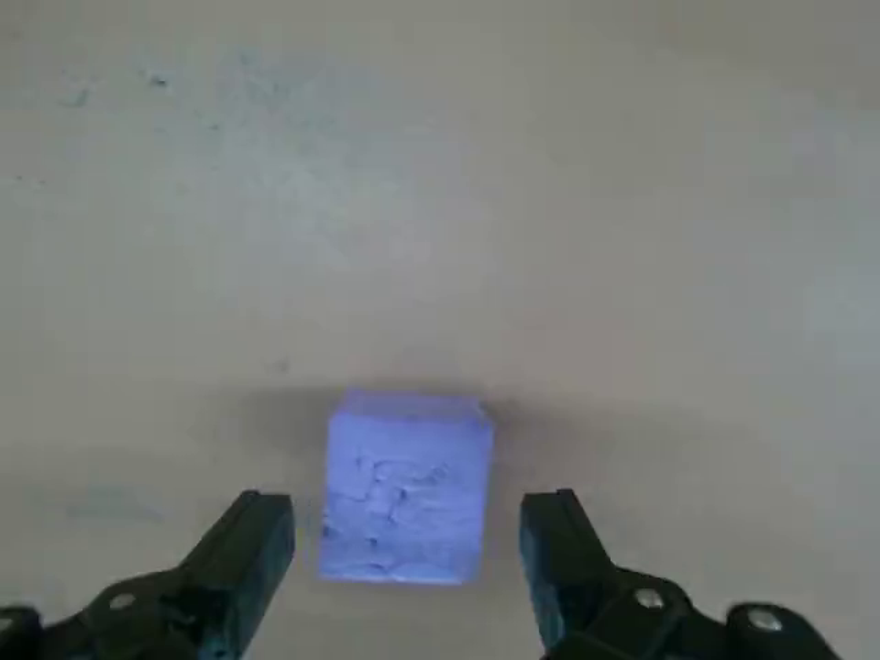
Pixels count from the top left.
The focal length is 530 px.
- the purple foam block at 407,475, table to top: 0.07 meters.
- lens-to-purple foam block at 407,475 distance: 0.18 meters.
